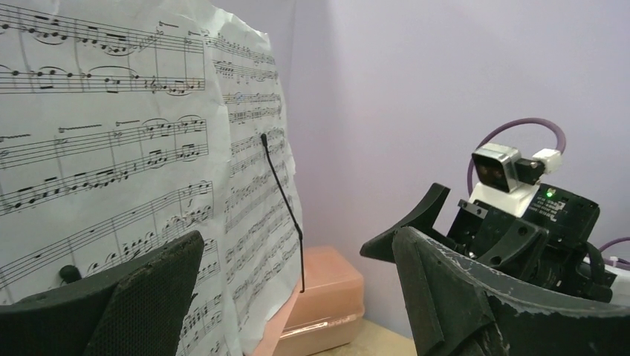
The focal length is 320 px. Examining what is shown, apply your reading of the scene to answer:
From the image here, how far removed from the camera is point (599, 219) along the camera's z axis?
672 millimetres

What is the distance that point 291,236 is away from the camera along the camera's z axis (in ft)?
1.367

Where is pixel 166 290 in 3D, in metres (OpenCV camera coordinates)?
(-0.052, 0.037, 0.108)

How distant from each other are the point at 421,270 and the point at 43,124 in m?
0.151

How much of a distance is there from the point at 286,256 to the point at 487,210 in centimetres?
23.1

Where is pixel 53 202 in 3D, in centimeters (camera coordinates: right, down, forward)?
(-10.3, 0.8, 12.2)

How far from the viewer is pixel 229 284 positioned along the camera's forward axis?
271 millimetres

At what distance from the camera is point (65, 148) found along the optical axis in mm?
127

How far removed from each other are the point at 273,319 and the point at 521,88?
2.317ft

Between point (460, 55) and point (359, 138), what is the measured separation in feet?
1.065

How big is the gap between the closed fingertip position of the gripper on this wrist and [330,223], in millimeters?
880

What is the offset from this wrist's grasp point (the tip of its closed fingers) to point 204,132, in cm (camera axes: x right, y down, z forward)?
(-6.6, -5.6, 5.6)

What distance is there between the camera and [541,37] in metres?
0.665

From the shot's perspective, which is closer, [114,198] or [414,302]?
[414,302]

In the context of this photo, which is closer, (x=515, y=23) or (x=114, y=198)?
(x=114, y=198)

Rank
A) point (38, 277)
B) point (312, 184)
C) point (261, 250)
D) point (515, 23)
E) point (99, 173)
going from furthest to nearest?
point (312, 184)
point (515, 23)
point (261, 250)
point (99, 173)
point (38, 277)

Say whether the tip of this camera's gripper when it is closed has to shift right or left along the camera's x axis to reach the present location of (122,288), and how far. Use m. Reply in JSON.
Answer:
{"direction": "left", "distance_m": 0.044}

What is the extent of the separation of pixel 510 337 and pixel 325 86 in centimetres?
93.0

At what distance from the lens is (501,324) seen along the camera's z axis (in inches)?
2.64

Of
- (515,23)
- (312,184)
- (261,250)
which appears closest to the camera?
(261,250)

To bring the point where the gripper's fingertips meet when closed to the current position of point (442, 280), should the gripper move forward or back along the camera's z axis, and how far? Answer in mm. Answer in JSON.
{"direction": "back", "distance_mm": 51}

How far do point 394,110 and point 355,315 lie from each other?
54.8 centimetres

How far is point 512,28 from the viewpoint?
0.686 meters

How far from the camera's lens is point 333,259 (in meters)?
0.883

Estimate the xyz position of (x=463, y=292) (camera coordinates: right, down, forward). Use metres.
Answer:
(0.038, 0.029, 0.083)

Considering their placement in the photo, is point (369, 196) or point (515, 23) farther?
point (369, 196)

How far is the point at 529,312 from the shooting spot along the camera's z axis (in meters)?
0.058
